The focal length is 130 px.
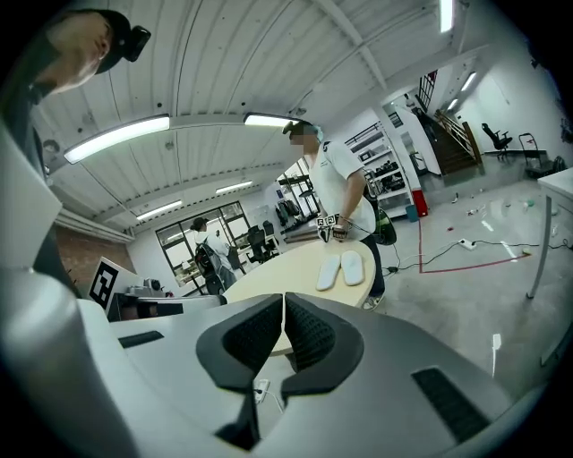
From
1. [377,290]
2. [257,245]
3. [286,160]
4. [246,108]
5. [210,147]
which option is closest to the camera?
[377,290]

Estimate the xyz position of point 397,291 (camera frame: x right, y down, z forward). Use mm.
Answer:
(1087, 628, 988)

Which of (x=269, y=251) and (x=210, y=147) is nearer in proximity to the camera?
(x=210, y=147)

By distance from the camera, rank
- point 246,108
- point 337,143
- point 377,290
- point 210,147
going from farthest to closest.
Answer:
point 210,147
point 246,108
point 377,290
point 337,143

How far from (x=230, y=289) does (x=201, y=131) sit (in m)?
2.335

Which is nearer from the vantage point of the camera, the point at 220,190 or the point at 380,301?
the point at 380,301

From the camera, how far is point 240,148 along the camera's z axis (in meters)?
2.799

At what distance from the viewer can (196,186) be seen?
3010mm

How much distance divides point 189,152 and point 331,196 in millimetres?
2621

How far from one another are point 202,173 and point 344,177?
342.2 centimetres

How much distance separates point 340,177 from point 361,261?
541 millimetres

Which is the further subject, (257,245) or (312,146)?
(257,245)

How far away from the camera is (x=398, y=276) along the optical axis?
3.756ft

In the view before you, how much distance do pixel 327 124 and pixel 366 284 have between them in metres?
4.120

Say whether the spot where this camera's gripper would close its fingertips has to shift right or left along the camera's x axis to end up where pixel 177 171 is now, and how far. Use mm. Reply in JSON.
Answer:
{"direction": "left", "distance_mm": 2222}

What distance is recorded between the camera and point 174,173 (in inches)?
90.46

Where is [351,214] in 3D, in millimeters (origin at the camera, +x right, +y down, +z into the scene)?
(412, -67, 772)

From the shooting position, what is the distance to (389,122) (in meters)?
2.019

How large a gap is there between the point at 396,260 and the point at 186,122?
10.623 feet

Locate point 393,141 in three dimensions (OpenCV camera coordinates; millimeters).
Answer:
(2273, -1727, 2083)

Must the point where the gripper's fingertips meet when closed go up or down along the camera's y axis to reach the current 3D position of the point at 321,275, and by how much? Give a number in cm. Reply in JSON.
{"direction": "down", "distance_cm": 17.0}

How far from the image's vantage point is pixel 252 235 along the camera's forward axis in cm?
301.4

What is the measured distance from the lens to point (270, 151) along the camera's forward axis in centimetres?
356.2

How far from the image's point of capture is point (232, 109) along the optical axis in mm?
1615

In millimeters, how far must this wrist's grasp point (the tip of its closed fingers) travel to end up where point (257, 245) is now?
3056

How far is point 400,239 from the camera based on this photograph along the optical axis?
1783mm

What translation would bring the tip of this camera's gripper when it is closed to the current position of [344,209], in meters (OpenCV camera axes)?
(0.371, -0.146, 0.664)
